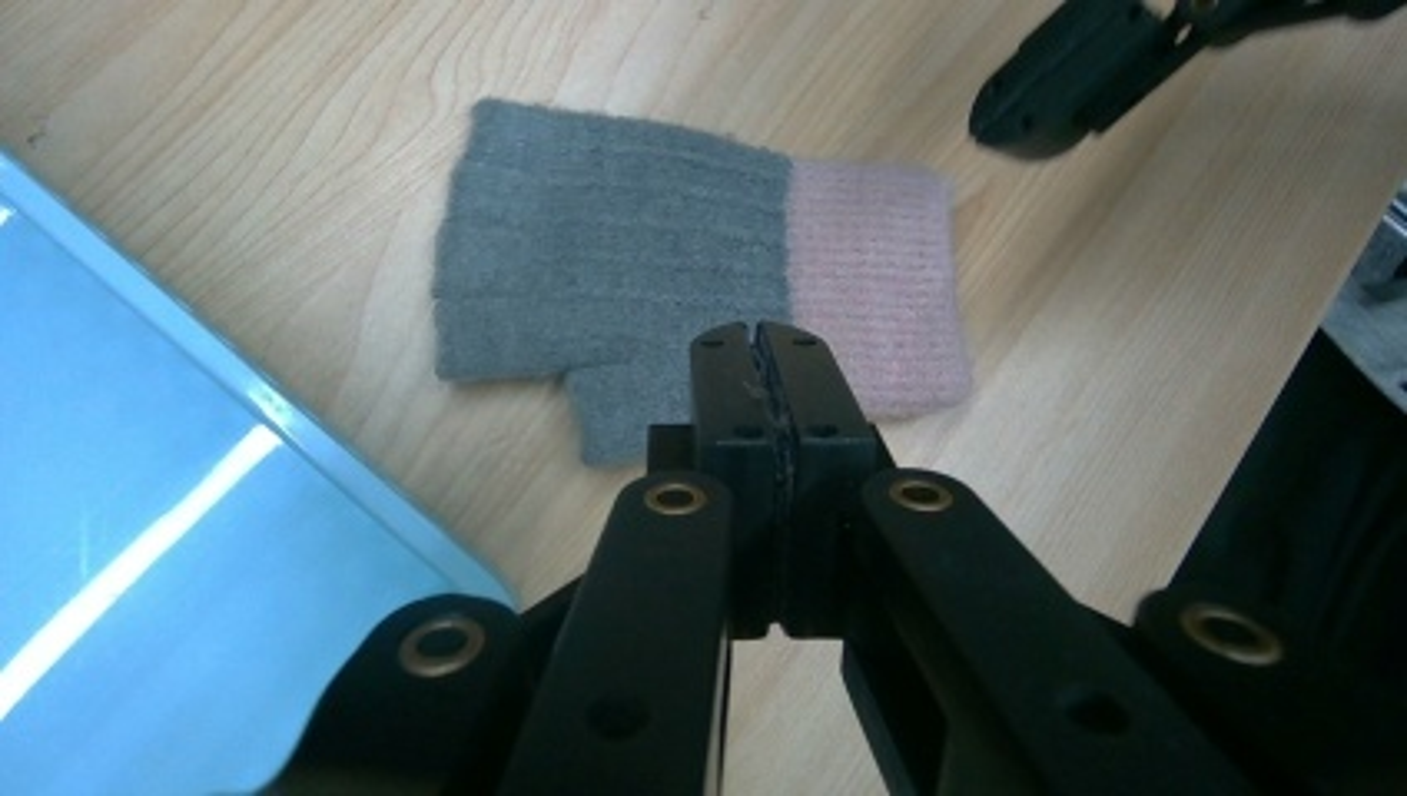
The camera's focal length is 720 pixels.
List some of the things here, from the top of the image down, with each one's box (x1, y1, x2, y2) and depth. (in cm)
- gray and pink glove: [435, 100, 972, 464], 21.6 cm
- blue plastic tray: [0, 153, 511, 793], 19.0 cm

